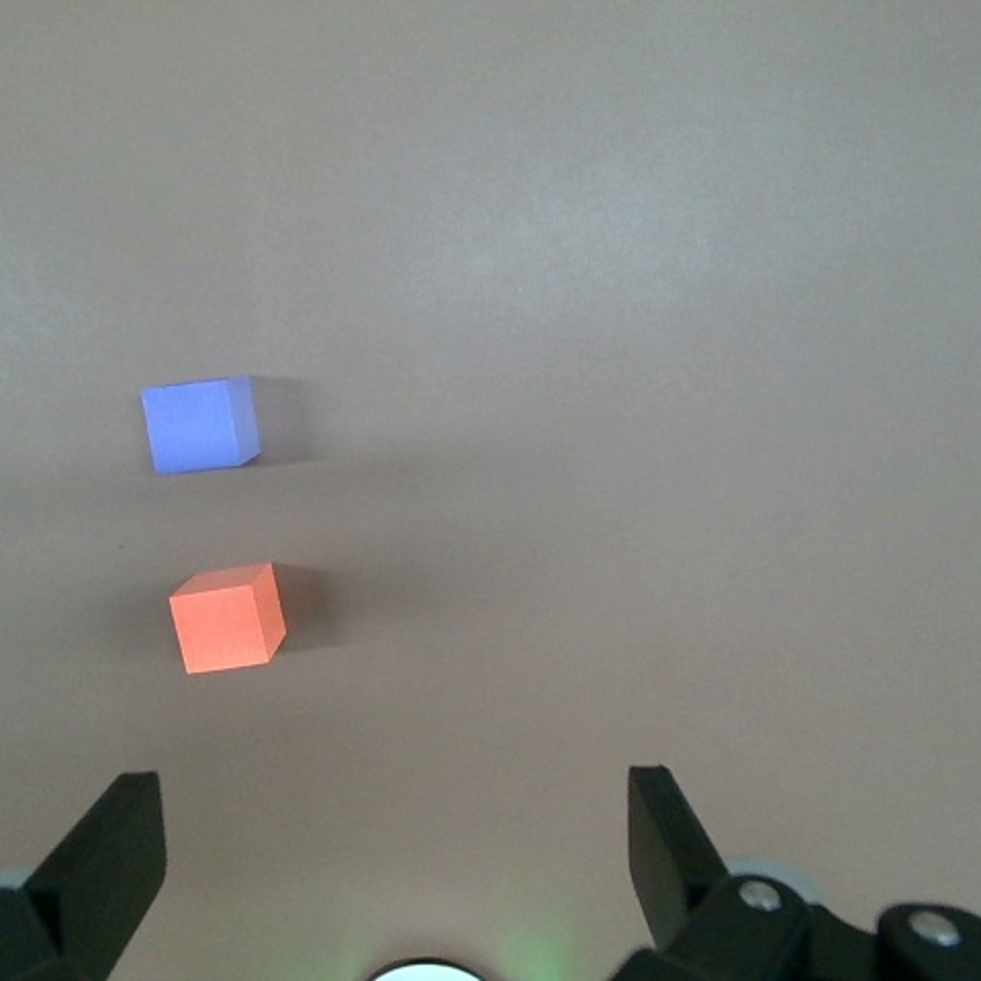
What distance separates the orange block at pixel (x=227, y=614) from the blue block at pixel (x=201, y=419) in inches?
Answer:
5.5 inches
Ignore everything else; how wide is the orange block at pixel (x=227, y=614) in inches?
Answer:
3.0 inches
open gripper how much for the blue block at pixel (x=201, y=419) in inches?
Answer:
2.9 inches
